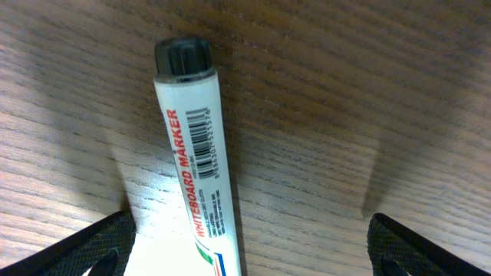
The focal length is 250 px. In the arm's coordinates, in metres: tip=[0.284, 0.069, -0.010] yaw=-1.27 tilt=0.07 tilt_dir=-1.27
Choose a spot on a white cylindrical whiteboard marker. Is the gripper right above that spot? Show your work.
White cylindrical whiteboard marker: pixel (186, 77)
Going straight down, the gripper lands at: (244, 219)
Error right in the image ≈ -0.015 m
Error up in the image ≈ 0.059 m
Image right, in the arm's axes = (cos(yaw), sin(yaw)) = (cos(-1.27), sin(-1.27)) = (0.296, -0.955)
Image up, in the arm's axes = (-sin(yaw), cos(yaw)) = (0.955, 0.296)
Move = error right × image right + error up × image up = -0.015 × (0.296, -0.955) + 0.059 × (0.955, 0.296) = (0.052, 0.032) m
Target = tip + move = (0.284, 0.069) + (0.052, 0.032) = (0.336, 0.101) m
Length of the move = √(0.052² + 0.032²) = 0.061 m
Lined up (within 0.02 m)? 0.061 ≥ 0.02, so no
